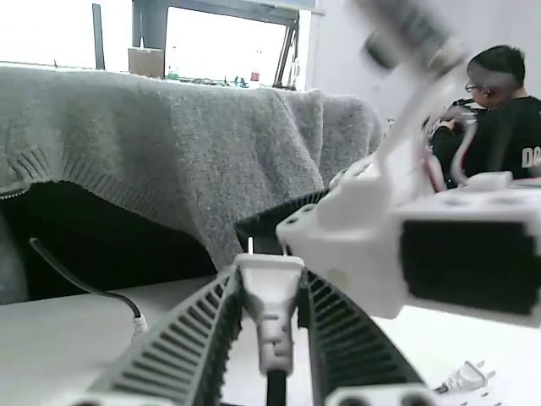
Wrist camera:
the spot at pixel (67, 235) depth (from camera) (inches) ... 16.1
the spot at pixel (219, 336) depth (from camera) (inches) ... 4.0
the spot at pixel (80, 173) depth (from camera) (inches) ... 13.0
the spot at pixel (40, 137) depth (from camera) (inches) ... 12.0
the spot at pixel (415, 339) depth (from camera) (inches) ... 14.0
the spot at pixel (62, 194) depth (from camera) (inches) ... 15.5
